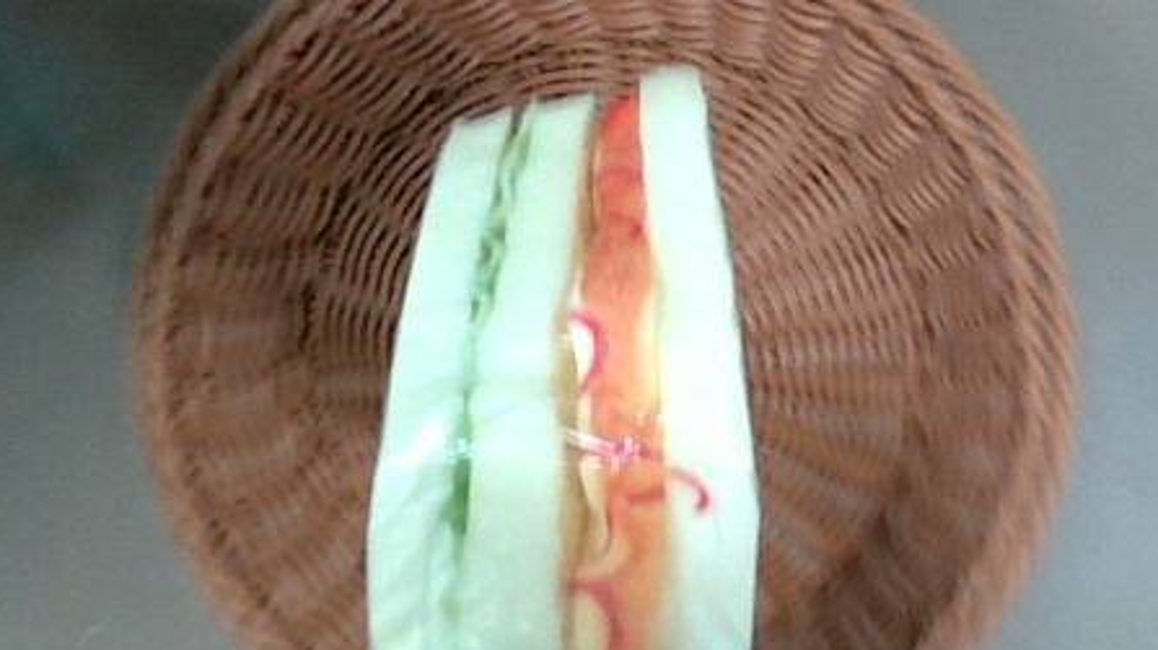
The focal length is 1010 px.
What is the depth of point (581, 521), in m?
0.119
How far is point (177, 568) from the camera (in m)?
0.386
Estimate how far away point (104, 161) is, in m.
0.358
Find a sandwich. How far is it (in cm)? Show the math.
Location: (560, 581)
Endpoints: (369, 530), (757, 530)
Span in the image = 757 − 369 = 388 px
Real span ≈ 4.7 cm
Depth = focal length × real span ÷ span in the image = 1010 × 4.7 ÷ 388 = 12.2 cm
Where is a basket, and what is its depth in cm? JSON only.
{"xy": [920, 268], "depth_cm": 33.8}
